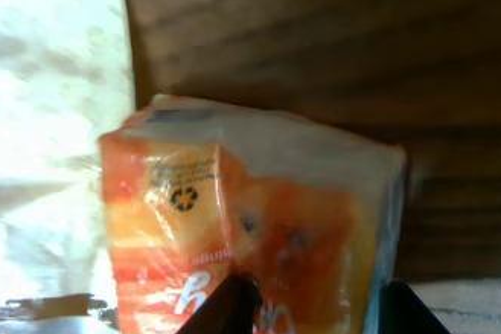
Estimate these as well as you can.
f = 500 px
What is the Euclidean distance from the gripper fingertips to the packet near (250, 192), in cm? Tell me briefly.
About 2.9 cm straight-line.
